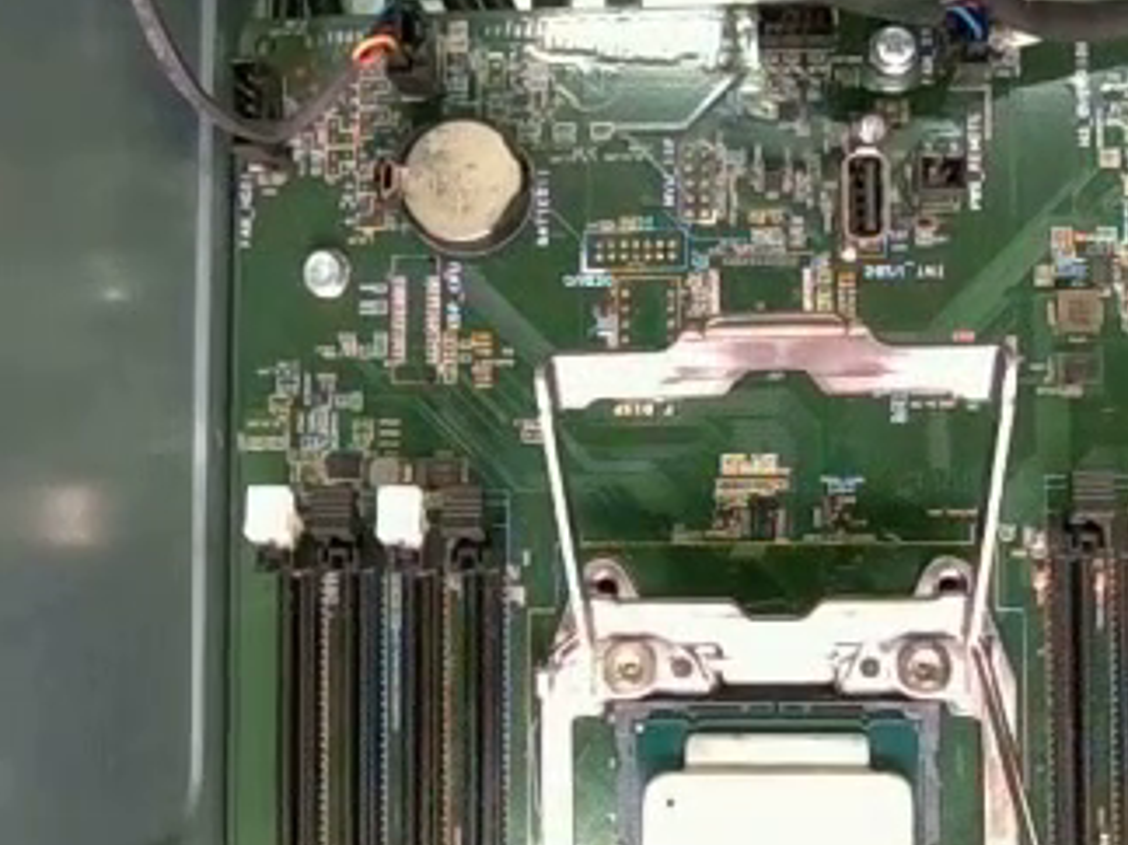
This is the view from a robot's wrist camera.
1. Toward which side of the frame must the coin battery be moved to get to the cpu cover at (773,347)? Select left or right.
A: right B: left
A
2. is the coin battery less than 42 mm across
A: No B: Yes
B
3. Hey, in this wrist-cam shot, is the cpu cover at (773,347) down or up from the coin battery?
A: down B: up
A
